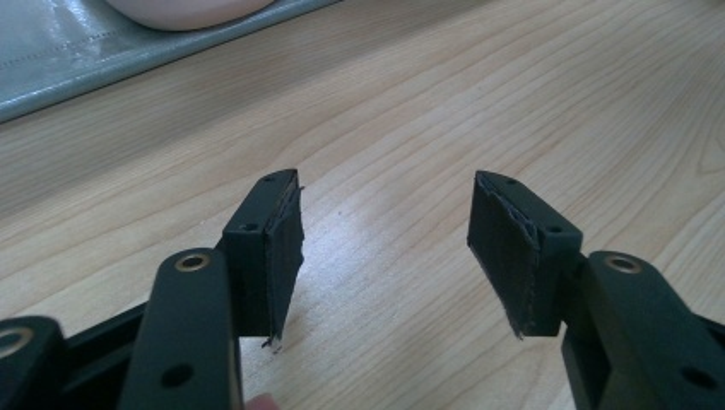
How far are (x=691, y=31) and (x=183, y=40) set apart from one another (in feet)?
1.08

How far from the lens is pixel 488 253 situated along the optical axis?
0.10 meters

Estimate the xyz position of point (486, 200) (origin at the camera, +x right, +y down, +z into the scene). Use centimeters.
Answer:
(3.4, -0.1, 10.1)

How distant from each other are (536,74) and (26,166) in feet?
0.82

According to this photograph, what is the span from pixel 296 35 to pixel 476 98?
0.336 feet

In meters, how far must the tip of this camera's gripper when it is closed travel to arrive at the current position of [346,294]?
0.05

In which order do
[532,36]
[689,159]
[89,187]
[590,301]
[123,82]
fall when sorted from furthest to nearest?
[532,36]
[689,159]
[123,82]
[89,187]
[590,301]

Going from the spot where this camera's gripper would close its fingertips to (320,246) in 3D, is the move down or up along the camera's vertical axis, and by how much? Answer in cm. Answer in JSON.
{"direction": "down", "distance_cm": 2.1}

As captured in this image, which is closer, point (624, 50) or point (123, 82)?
point (123, 82)

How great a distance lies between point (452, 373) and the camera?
5.10 inches

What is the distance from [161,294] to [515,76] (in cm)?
20.9

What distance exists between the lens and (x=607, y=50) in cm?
23.4

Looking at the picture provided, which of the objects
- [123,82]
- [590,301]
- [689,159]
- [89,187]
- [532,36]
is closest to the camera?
[590,301]

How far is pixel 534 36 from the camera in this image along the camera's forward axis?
0.23m

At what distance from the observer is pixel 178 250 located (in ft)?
0.45

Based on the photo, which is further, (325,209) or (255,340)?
(325,209)

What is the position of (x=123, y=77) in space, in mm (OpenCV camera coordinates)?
(-110, -59, 169)

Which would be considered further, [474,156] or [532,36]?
[532,36]

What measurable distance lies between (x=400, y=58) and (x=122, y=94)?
0.14 m

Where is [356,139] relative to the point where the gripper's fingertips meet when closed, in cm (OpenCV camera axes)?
(-0.8, -2.6, 6.5)

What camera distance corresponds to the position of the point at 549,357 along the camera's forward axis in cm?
13.6

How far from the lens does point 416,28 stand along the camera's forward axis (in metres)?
0.22

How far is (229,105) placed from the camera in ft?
0.56

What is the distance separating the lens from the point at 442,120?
7.30 inches

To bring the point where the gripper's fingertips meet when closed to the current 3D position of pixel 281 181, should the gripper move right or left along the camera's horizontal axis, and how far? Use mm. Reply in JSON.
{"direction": "left", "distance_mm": 26}

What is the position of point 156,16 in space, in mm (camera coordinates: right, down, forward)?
(-91, -84, 163)

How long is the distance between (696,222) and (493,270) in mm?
148
